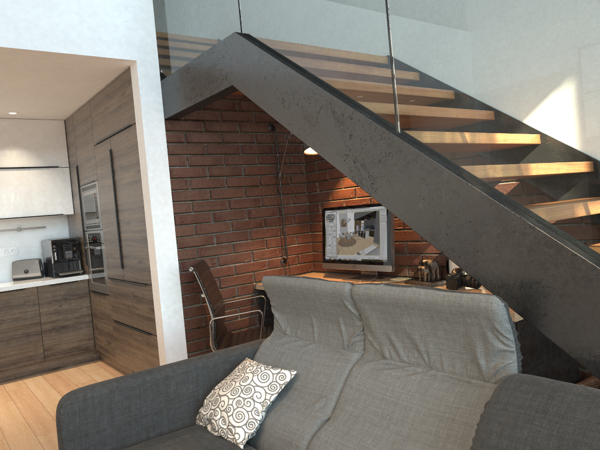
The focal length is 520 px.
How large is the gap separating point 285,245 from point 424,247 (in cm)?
119

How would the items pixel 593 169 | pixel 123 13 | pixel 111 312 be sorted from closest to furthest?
pixel 593 169
pixel 123 13
pixel 111 312

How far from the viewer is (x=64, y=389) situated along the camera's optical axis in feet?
13.9

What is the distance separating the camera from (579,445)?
3.92 feet

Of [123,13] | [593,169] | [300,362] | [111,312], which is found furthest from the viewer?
[111,312]

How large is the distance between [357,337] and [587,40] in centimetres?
128

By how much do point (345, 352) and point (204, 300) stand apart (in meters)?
1.92

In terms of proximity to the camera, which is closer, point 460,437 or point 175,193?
point 460,437

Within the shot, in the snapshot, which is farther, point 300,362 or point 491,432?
point 300,362

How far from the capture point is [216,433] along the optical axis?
6.92 feet

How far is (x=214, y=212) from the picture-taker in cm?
385

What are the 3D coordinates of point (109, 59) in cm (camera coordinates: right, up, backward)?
(-127, 110, -346)

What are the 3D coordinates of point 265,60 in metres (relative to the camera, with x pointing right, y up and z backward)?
(-0.17, 0.82, -2.59)

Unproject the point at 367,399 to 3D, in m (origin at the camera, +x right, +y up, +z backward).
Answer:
(0.24, -0.62, -1.85)

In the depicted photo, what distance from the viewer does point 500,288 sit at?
1658mm

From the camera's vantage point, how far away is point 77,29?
10.9 ft

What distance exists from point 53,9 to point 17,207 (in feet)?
7.73

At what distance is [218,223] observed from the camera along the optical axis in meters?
3.87

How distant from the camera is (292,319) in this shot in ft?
7.97

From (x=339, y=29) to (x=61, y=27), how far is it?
201 cm

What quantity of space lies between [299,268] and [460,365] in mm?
2678

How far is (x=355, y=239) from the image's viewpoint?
3.70 metres

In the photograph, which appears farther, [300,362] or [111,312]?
[111,312]
